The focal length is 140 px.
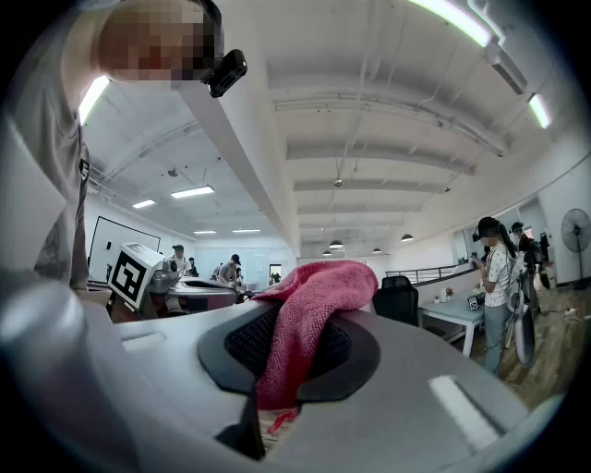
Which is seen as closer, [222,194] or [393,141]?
[393,141]

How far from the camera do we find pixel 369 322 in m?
0.06

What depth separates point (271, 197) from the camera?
1.86 m

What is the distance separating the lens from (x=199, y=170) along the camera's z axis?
288.8 cm

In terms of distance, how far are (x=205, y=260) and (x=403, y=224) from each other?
9.11m

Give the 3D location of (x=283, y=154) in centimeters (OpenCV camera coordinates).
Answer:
(-22.5, -146.9, 246.4)

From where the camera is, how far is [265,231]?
18.898ft

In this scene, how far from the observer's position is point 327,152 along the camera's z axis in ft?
8.65

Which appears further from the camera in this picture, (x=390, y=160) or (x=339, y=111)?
(x=390, y=160)

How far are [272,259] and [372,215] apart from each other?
4691 mm

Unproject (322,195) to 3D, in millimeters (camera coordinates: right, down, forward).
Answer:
(929, -1197, 4490)

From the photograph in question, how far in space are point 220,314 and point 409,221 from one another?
734.9 centimetres

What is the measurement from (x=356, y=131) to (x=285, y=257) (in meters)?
4.91

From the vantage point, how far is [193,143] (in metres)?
2.13

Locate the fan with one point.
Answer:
[578,227]

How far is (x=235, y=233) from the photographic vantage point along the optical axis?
18.860ft

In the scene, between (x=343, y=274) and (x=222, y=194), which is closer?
(x=343, y=274)

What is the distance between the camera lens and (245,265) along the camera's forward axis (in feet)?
17.98
